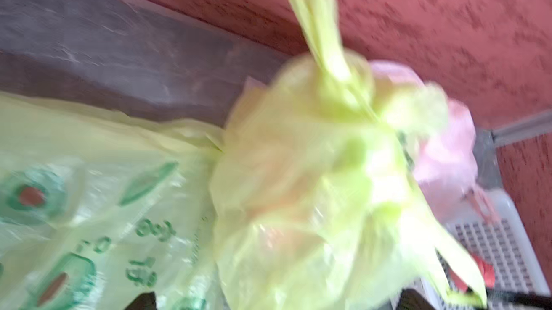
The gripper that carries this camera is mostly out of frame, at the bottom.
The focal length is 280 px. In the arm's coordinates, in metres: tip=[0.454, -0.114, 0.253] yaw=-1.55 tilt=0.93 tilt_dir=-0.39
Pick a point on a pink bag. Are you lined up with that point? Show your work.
Pink bag: at (446, 169)
Where the gripper would land, going straight down: (172, 275)
Error right in the picture ≈ 0.243 m
Error up in the picture ≈ 0.095 m
Picture right, in the arm's axes = (cos(yaw), sin(yaw)) = (cos(-1.55), sin(-1.55)) = (0.021, -1.000)
Picture up, in the arm's axes = (-sin(yaw), cos(yaw)) = (1.000, 0.021)
Move = error right * picture right + error up * picture up = 0.243 * (0.021, -1.000) + 0.095 * (1.000, 0.021) = (0.100, -0.241) m
Target = tip + move = (0.454, -0.114) + (0.100, -0.241) = (0.554, -0.355) m
Length of the move = sqrt(0.100^2 + (-0.241)^2) = 0.261 m
Lined up (within 0.02 m)? 0.261 >= 0.02, so no
